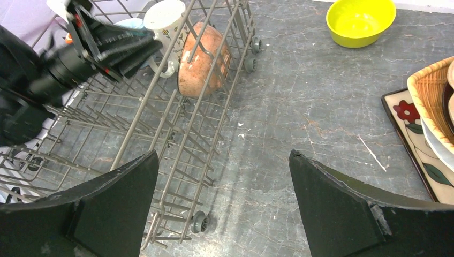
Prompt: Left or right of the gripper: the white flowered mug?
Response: left

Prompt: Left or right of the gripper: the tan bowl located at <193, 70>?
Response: left

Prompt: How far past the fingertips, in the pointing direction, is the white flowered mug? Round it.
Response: 34cm

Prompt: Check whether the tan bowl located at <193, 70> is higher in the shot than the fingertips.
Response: yep

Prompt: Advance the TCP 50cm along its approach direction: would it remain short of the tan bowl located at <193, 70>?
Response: nope

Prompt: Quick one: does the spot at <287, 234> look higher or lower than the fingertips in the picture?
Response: lower

